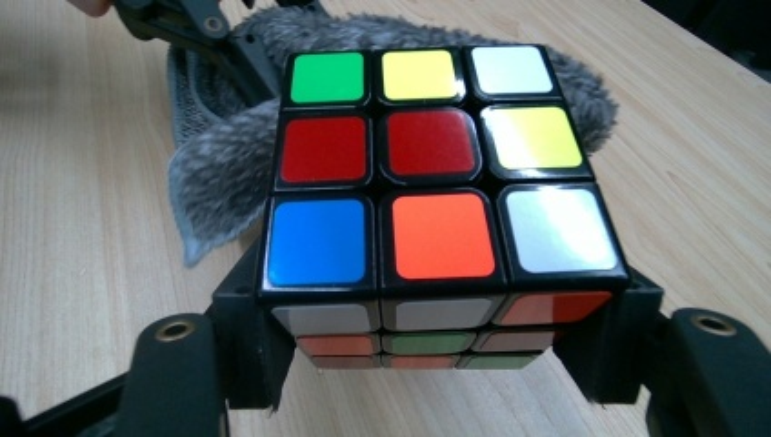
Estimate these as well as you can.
Quick check: width of the colour cube at (440, 252)? A rough figure will do.
0.06 m
how far is it the colour cube at (440, 252) to the fuzzy grey cloth at (222, 132)
A rough figure will do.
0.10 m
The colour cube at (440, 252) or the fuzzy grey cloth at (222, 132): which one is farther away from the camera?
the fuzzy grey cloth
